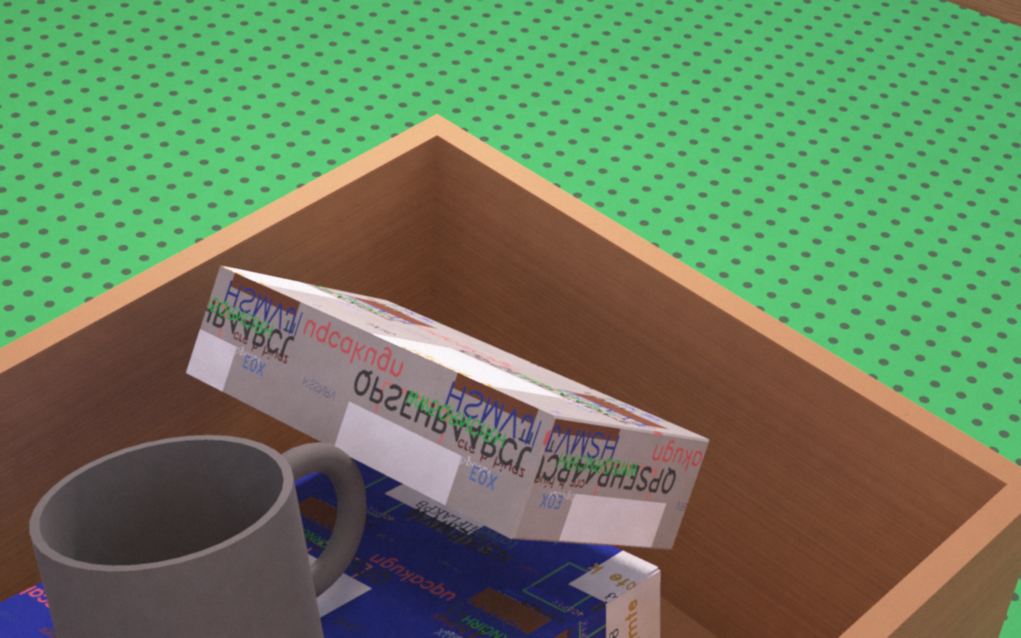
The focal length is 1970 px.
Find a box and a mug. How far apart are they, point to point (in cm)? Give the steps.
Box: pixel (448, 413), depth: about 63.2 cm
Mug: pixel (185, 518), depth: about 65.0 cm
Gap in the image plane: about 9.5 cm
Depth gap = 65.0 - 63.2 = 1.8 cm
Total distance = sqrt(gap in the image plane^2 + depth gap^2) = sqrt(9.5^2 + 1.8^2) = 9.7 cm
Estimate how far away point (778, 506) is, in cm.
77.1
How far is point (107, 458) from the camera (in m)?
0.633
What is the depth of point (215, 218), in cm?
104.1
